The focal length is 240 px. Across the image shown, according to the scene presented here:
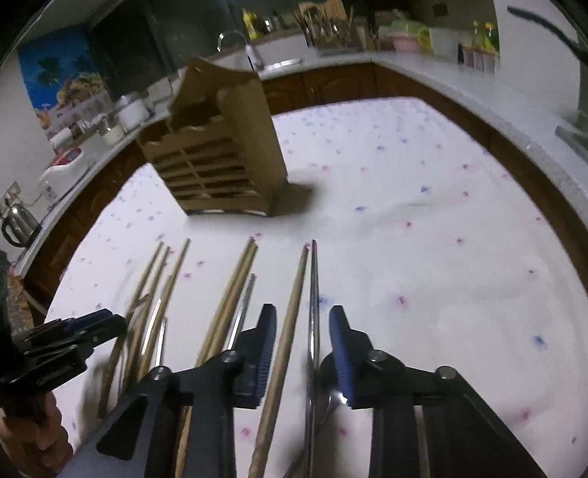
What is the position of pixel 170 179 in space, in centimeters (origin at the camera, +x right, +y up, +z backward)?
(-15.3, 7.4, -26.1)

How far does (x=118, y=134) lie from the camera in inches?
47.33

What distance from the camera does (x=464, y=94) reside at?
0.292m

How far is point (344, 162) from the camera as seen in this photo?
0.288m

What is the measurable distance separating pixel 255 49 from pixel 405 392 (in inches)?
70.17

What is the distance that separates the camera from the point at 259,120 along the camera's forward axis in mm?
211

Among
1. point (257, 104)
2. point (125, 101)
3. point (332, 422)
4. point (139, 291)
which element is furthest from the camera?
point (125, 101)

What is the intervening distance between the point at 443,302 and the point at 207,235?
0.243m

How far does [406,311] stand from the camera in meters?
0.144

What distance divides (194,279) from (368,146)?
274mm

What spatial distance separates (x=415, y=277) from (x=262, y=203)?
6.44 inches

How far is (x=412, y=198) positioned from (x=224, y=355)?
0.698 ft

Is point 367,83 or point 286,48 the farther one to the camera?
point 286,48

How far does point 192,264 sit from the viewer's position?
0.770 feet

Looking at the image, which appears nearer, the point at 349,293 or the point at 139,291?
the point at 349,293

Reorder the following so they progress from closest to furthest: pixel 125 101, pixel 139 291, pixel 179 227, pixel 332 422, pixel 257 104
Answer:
pixel 332 422
pixel 257 104
pixel 139 291
pixel 179 227
pixel 125 101

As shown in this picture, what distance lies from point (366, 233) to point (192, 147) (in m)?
0.185

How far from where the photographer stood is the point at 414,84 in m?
0.521

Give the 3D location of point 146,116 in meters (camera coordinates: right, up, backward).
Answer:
(-1.147, 0.963, -1.416)

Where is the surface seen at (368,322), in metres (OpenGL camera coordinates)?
(0.050, -0.056, -0.147)

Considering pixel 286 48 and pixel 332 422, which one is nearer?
pixel 332 422

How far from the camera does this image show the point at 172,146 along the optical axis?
21.5 centimetres

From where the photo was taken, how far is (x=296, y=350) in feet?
0.487
